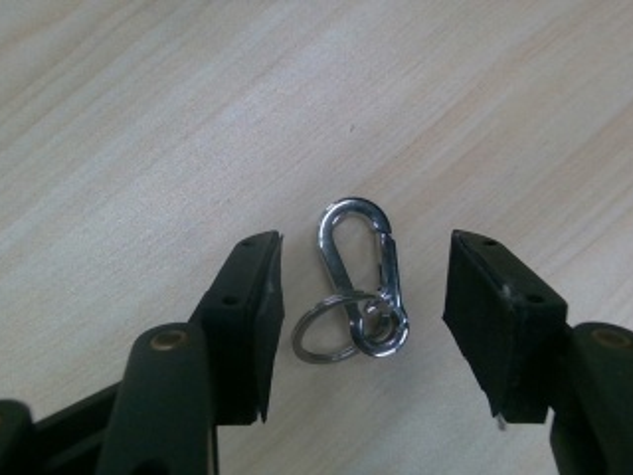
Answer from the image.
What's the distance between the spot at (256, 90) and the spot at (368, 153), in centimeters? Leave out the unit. 4
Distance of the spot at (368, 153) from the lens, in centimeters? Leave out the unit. 14
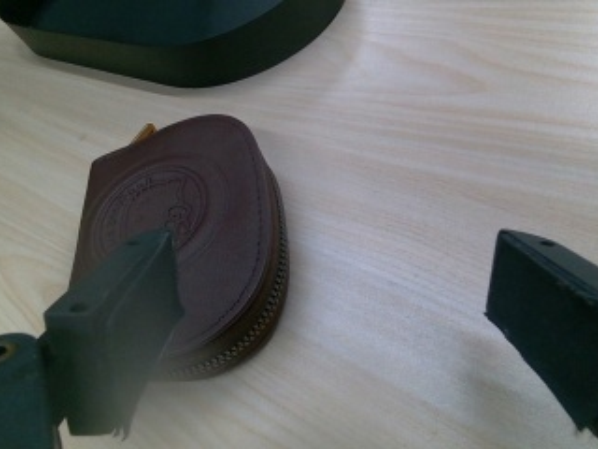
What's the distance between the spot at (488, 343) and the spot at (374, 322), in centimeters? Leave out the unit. 4
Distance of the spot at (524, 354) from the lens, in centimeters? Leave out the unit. 9
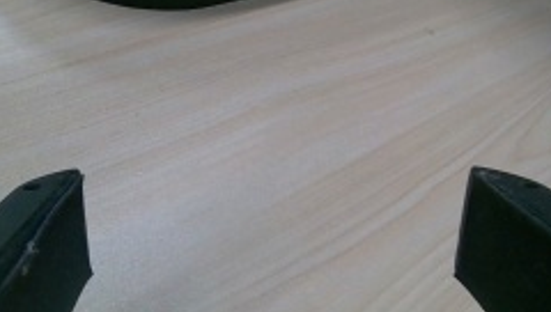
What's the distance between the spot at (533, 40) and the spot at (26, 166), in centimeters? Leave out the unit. 29
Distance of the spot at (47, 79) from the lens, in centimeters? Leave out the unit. 17
